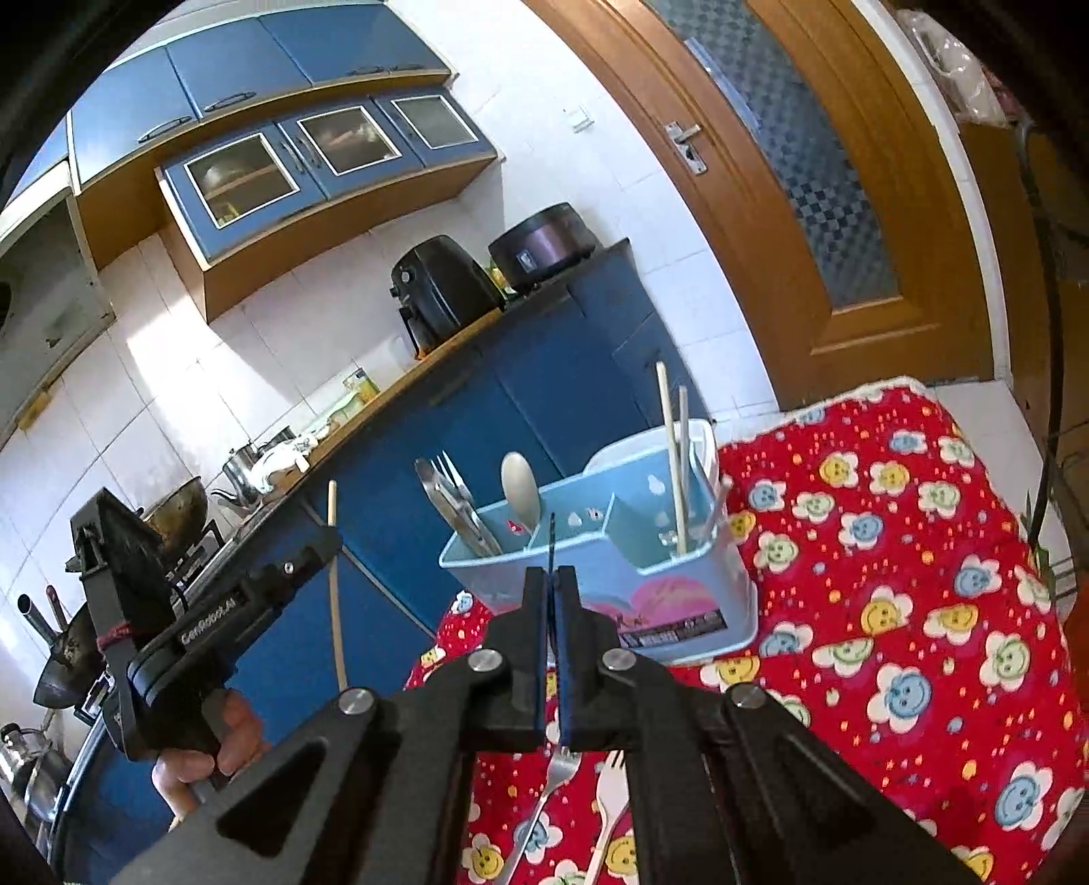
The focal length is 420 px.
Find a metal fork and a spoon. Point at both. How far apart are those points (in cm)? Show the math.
Metal fork: at (559, 772), depth ≈ 23.7 cm
Spoon: at (521, 484), depth ≈ 29.5 cm
Gap across the image ≈ 20.3 cm
Depth gap = 29.5 − 23.7 = 5.8 cm
Straight-line distance = √(gap across the image² + depth gap²) = √(20.3² + 5.8²) = 21.1 cm
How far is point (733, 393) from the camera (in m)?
1.445
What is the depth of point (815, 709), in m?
0.172
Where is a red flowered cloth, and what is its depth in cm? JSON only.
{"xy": [885, 579], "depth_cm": 20.7}
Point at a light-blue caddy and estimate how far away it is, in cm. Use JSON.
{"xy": [613, 566], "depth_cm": 22.8}
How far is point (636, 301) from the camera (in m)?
1.284
